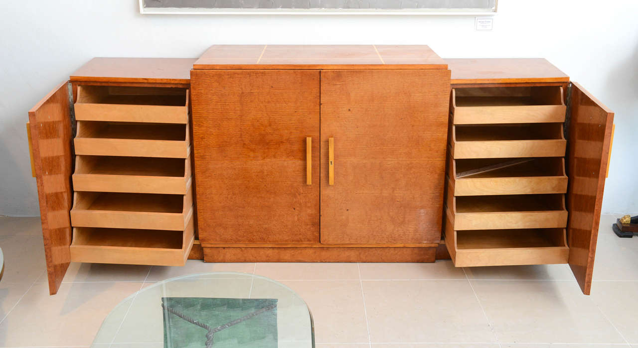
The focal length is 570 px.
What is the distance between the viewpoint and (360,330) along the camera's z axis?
2.34 m

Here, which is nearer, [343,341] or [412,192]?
[343,341]

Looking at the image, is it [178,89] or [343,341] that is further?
[178,89]

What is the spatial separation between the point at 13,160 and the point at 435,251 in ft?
7.79

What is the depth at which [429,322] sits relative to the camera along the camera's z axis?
239cm

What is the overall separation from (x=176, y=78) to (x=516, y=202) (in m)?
1.70

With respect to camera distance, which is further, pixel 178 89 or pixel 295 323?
pixel 178 89

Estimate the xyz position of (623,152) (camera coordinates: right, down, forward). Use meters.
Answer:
(1.70, -0.12, 3.21)

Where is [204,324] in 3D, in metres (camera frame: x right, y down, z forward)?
(-0.36, 0.47, 1.79)

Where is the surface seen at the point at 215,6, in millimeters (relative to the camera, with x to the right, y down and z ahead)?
(-524, -852, 2900)

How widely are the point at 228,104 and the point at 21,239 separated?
4.80 feet

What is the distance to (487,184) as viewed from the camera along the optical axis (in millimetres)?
2572

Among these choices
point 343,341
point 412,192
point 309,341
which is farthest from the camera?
point 412,192

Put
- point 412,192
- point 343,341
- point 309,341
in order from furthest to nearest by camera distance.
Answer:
point 412,192
point 343,341
point 309,341

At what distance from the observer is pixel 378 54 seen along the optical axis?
2.72m

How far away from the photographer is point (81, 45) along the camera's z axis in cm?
296

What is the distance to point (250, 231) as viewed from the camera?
2.75m

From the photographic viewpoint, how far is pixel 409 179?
2660 millimetres

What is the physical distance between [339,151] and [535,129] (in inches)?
39.2

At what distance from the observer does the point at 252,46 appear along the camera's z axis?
2924 mm

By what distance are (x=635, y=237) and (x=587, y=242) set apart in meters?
0.98

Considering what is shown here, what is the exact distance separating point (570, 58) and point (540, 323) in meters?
1.44

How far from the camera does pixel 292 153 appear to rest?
2.62 meters
